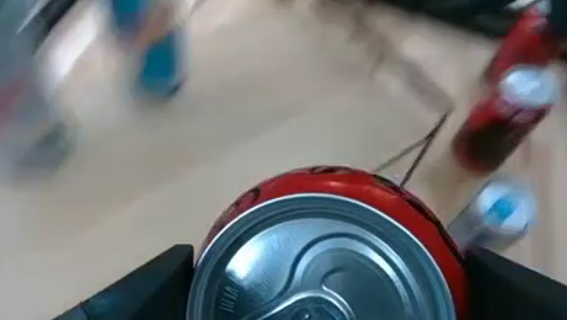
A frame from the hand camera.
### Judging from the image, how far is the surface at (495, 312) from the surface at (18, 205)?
About 12.3in.

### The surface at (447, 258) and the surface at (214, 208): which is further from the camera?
The surface at (214, 208).

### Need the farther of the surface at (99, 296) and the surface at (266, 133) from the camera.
The surface at (266, 133).

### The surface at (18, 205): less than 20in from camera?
Yep.

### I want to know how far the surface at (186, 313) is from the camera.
About 3.8in.

